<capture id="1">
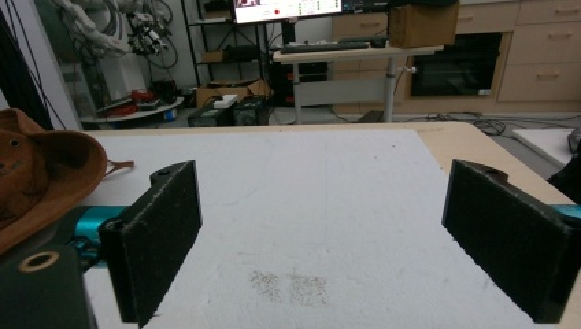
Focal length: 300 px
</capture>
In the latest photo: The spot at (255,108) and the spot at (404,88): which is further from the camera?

the spot at (404,88)

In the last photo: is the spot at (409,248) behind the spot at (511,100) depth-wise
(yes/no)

no

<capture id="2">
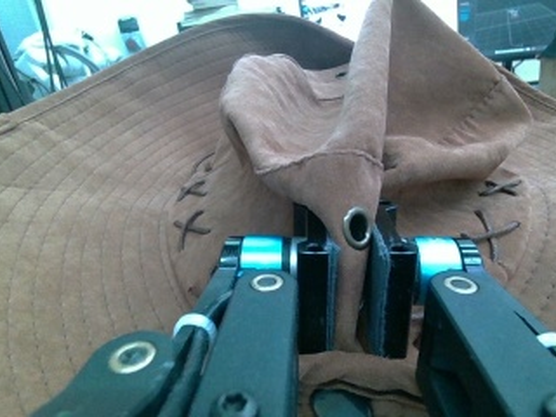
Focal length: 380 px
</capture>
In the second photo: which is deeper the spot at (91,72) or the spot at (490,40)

the spot at (91,72)

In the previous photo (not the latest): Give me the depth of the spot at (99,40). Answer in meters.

around 2.43 m

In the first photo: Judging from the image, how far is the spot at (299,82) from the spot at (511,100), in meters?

around 1.77 m

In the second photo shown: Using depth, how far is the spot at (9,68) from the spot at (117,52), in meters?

around 2.18 m

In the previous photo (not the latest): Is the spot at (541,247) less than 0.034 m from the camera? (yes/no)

no

